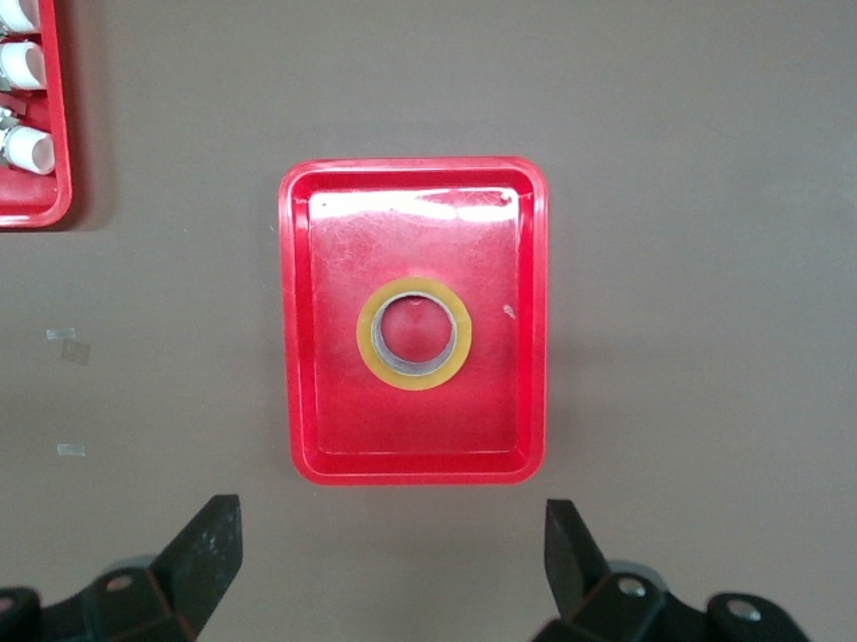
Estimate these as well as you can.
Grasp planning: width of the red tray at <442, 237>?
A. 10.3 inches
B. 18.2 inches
A
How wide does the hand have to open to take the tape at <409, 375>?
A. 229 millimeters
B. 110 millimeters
B
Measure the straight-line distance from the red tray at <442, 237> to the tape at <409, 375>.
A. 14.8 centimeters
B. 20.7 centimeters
A
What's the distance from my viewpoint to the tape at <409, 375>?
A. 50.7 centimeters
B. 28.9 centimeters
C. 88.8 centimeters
A
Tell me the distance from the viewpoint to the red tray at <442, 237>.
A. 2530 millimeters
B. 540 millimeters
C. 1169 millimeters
B
